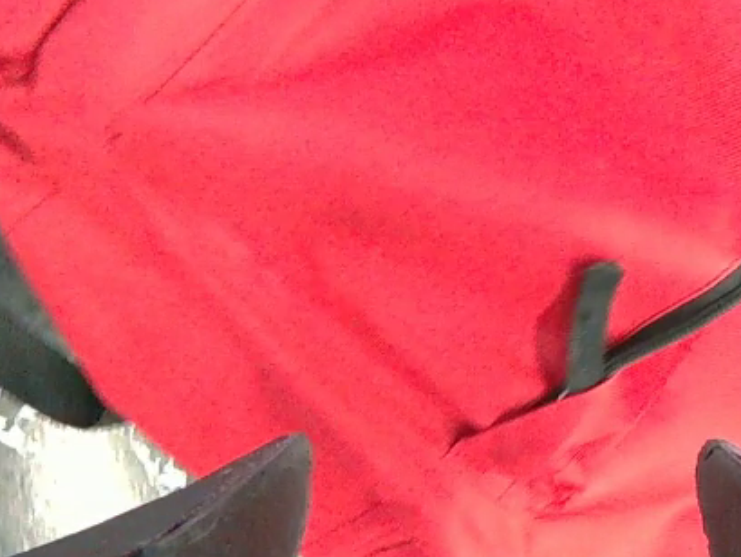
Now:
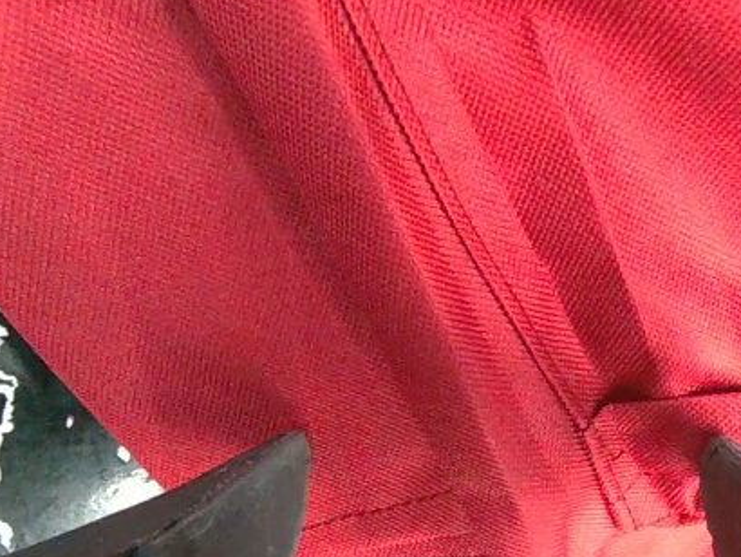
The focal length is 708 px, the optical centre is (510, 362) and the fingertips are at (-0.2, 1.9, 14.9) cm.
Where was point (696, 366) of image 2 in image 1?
[494, 401]
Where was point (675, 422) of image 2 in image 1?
[511, 440]
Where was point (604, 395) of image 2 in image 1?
[453, 429]
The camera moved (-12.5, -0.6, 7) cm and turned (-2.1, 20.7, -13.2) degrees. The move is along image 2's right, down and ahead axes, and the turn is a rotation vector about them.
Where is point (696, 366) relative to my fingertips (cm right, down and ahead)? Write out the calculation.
Match in image 1: (494, 401)
Lens distortion: small
Without the rotation = (494, 401) rotated by (2.1, -20.7, 13.2) degrees = (220, 341)
Shift in x = 220 - 696 = -476 px
Pixels from centre = 220 - 510 = -290 px
Depth = (focal length * move right - pixels from centre * move ahead) / shift = (708 * (-12.5) - (-290) * 7) / (-476) = (-8850 - (-2030)) / (-476) = -6820 / (-476) = 14.3 cm
Right of the camera = (x - centre x) * depth / focal length = (696 - 510) * 14.3 / 708 = 3.8 cm
Down from the camera = (y - centre y) * depth / focal length = (366 - 362) * 14.3 / 708 = 0.1 cm
Offset = (right, down, depth) - fingertips = (3.8, 0.1, 14.3) - (-0.2, 1.9, 14.9) = (4.0, -1.8, -0.6) cm
Between the fingers? maybe
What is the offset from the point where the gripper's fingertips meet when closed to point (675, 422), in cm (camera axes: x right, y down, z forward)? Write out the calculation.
Match in image 1: (511, 440)
Lens distortion: small
Without the rotation = (511, 440) rotated by (2.1, -20.7, 13.2) degrees = (230, 385)
Shift in x = 230 - 675 = -445 px
Pixels from centre = 230 - 510 = -280 px
Depth = (focal length * move right - pixels from centre * move ahead) / shift = (708 * (-12.5) - (-280) * 7) / (-445) = (-8850 - (-1960)) / (-445) = -6890 / (-445) = 15.5 cm
Right of the camera = (x - centre x) * depth / focal length = (675 - 510) * 15.5 / 708 = 3.6 cm
Down from the camera = (y - centre y) * depth / focal length = (422 - 362) * 15.5 / 708 = 1.3 cm
Offset = (right, down, depth) - fingertips = (3.6, 1.3, 15.5) - (-0.2, 1.9, 14.9) = (3.8, -0.6, 0.6) cm
Between the fingers? maybe
